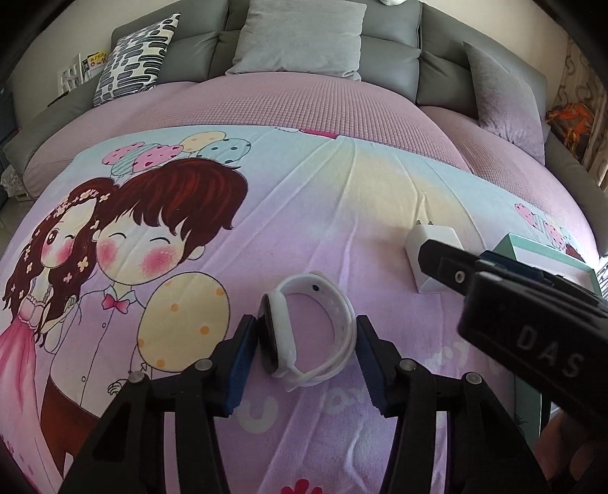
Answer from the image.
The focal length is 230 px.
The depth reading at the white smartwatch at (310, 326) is 128 millimetres.
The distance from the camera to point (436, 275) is 123 millimetres.
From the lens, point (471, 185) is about 237 millimetres away.
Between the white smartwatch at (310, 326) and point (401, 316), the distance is 58 millimetres.
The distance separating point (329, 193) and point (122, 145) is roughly 323 millimetres.
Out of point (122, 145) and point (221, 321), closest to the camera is point (221, 321).
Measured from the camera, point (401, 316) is 135 millimetres away.
